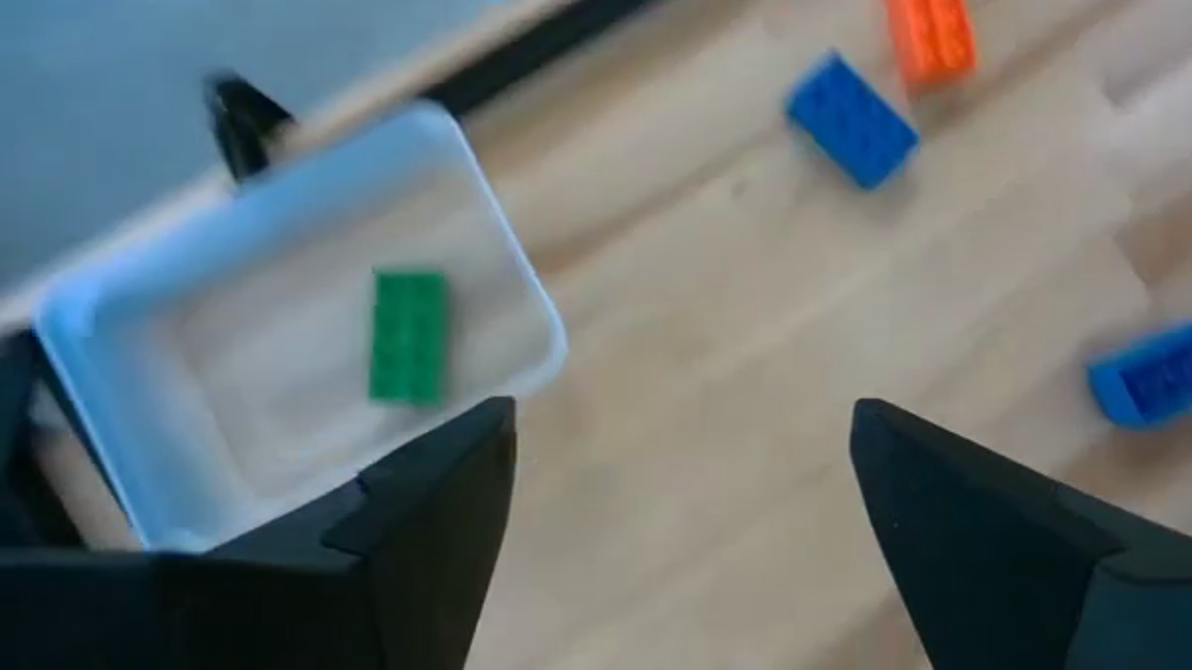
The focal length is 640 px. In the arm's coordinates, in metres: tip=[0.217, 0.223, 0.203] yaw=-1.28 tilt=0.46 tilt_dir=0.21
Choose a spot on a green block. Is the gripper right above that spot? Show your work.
Green block: at (411, 292)
Where the gripper would land: (645, 403)
Offset right in the image ≈ -0.112 m
Offset up in the image ≈ 0.053 m
Image right, in the arm's axes = (cos(yaw), sin(yaw)) = (cos(-1.28), sin(-1.28)) = (0.287, -0.958)
Image up, in the arm's axes = (-sin(yaw), cos(yaw)) = (0.958, 0.287)
Move = offset right × image right + offset up × image up = -0.112 × (0.287, -0.958) + 0.053 × (0.958, 0.287) = (0.019, 0.123) m
Target = tip + move = (0.217, 0.223) + (0.019, 0.123) = (0.236, 0.346) m
Distance to move = √(0.019² + 0.123²) = 0.124 m
Lined up (within 0.02 m)? 0.124 ≥ 0.02, so no
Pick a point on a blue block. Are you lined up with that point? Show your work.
Blue block: at (861, 133)
Where the gripper would land: (645, 403)
Offset right in the image ≈ 0.109 m
Offset up in the image ≈ 0.134 m
Image right, in the arm's axes = (cos(yaw), sin(yaw)) = (cos(-1.28), sin(-1.28)) = (0.287, -0.958)
Image up, in the arm's axes = (-sin(yaw), cos(yaw)) = (0.958, 0.287)
Move = offset right × image right + offset up × image up = 0.109 × (0.287, -0.958) + 0.134 × (0.958, 0.287) = (0.160, -0.066) m
Target = tip + move = (0.217, 0.223) + (0.160, -0.066) = (0.377, 0.157) m
Distance to move = √(0.160² + (-0.066)²) = 0.173 m
Lined up (within 0.02 m)? 0.173 ≥ 0.02, so no
